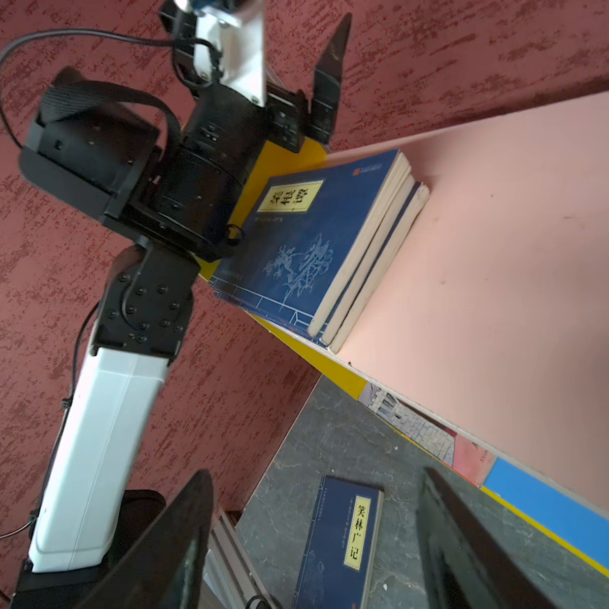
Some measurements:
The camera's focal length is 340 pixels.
The forward offset of the navy book seen at x=312, y=223 from the gripper's fingertips along the gripper's pointing direction is 8.0 inches.
The planar move that aligns the end effector with the navy book seen at x=312, y=223 is 0.3 inches to the right and 0.6 inches up.
